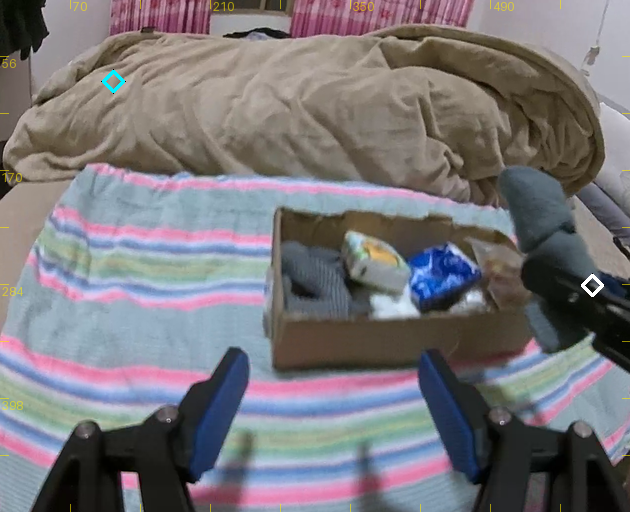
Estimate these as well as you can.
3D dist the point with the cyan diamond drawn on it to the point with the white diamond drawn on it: 652 mm
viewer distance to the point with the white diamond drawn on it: 102 mm
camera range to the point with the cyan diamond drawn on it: 385 mm
